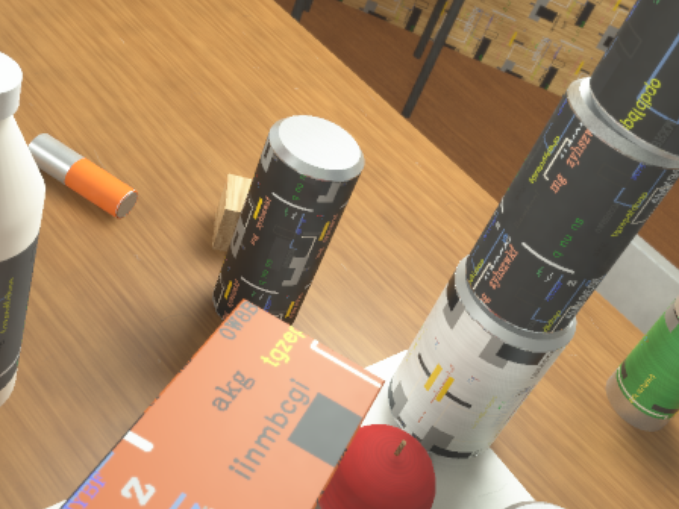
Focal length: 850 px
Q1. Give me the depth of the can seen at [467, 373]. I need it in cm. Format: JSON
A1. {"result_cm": 45.0}

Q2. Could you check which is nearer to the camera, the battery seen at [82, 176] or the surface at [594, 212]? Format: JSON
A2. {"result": "surface at [594, 212]"}

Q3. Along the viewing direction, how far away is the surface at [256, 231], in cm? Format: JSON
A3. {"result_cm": 46.9}

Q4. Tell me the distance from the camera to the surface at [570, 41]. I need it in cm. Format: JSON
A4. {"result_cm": 274.9}

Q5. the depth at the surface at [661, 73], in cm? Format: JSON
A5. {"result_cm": 33.1}

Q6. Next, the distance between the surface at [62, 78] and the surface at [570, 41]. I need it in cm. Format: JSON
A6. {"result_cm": 239.3}

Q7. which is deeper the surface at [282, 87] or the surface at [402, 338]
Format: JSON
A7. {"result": "surface at [282, 87]"}

